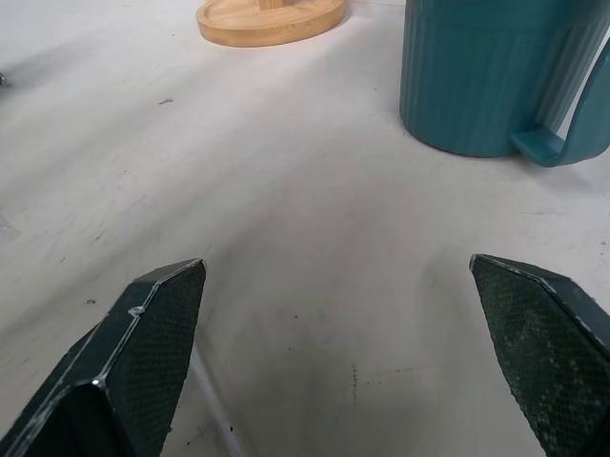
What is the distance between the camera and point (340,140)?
17.9 cm
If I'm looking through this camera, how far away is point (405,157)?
16.6 cm
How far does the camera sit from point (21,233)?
15.3 cm
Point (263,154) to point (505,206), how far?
10.4 cm
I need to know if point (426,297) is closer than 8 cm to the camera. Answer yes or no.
No
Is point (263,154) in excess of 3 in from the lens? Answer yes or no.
Yes
